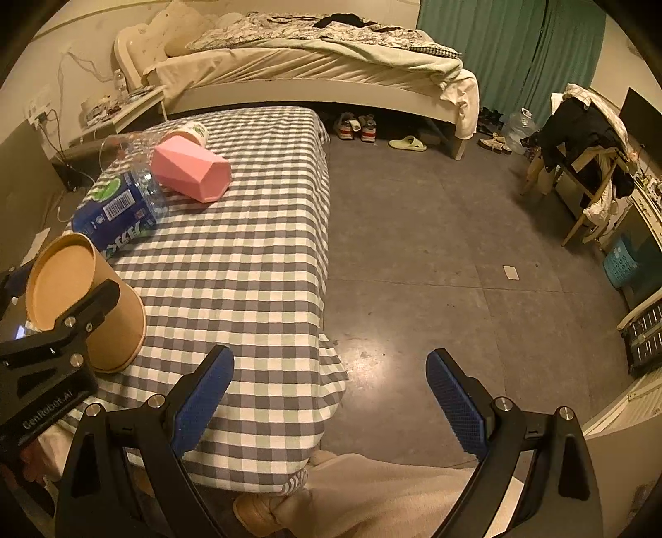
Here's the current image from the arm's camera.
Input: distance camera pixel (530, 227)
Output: 111.3 centimetres
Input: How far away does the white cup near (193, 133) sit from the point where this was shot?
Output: 24.9 centimetres
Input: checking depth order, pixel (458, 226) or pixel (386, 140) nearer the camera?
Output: pixel (458, 226)
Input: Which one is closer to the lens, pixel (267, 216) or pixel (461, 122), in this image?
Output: pixel (267, 216)
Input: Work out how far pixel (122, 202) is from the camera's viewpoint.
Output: 18.1 centimetres
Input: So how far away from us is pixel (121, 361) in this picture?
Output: 14.7 centimetres
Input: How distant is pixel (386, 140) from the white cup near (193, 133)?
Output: 145.2 centimetres
